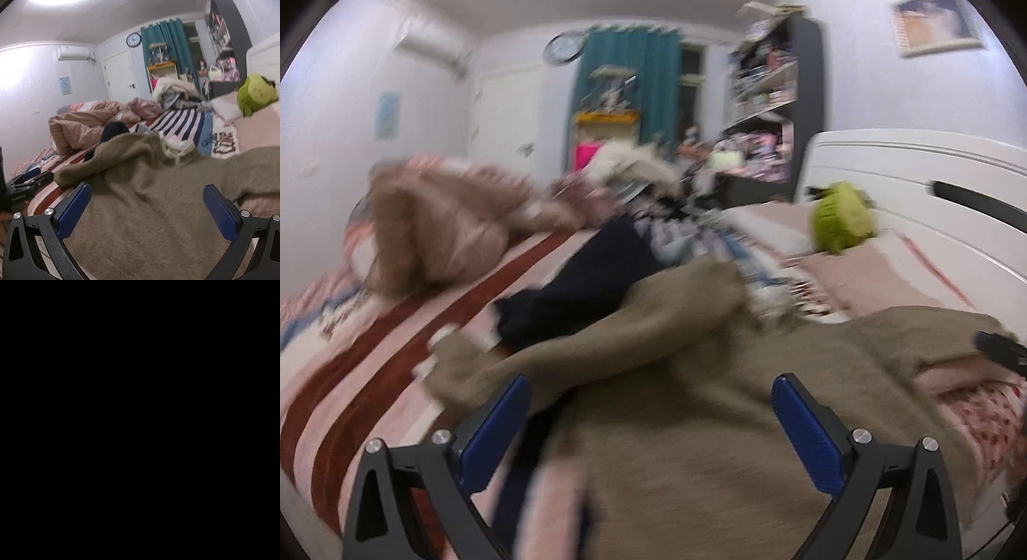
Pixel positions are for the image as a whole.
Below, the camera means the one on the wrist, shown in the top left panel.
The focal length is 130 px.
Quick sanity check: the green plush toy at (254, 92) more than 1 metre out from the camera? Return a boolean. False
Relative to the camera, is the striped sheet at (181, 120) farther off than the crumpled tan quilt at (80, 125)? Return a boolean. True
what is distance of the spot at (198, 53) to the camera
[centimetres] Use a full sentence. In camera coordinates, the spot at (198, 53) has a depth of 228.2 centimetres.
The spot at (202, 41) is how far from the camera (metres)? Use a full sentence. From the lens, the spot at (202, 41) is about 2.103 metres away.
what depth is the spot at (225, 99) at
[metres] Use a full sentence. The depth of the spot at (225, 99) is 0.946 metres.
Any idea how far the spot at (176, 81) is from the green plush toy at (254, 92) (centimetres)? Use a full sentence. distance from the spot at (176, 81) to the green plush toy at (254, 92) is roughly 139.8 centimetres
